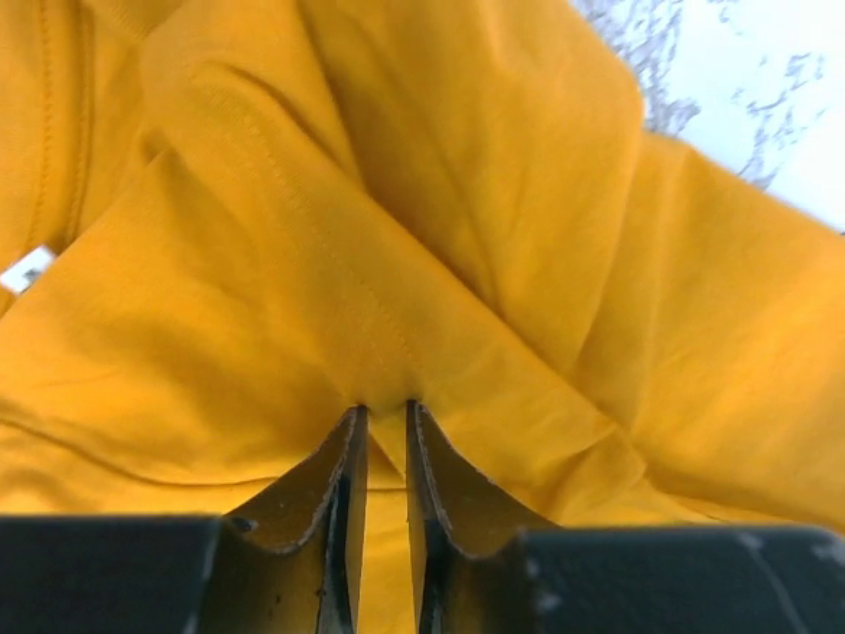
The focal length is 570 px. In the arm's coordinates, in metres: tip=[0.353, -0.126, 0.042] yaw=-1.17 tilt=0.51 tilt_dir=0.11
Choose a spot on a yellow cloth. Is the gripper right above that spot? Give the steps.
Yellow cloth: at (317, 208)
Where the gripper would land: (381, 410)
Gap right in the image: about -0.015 m
Gap up in the image: about 0.054 m
Image right, in the arm's axes = (cos(yaw), sin(yaw)) = (cos(-1.17), sin(-1.17)) = (0.390, -0.921)
Image up, in the arm's axes = (-sin(yaw), cos(yaw)) = (0.921, 0.390)
Move = gap right * image right + gap up * image up = -0.015 * (0.390, -0.921) + 0.054 * (0.921, 0.390) = (0.044, 0.035) m
New position = tip + move = (0.353, -0.126) + (0.044, 0.035) = (0.397, -0.091) m
Distance to move = sqrt(0.044^2 + 0.035^2) = 0.056 m
Lined up (within 0.02 m)? 0.056 >= 0.02, so no
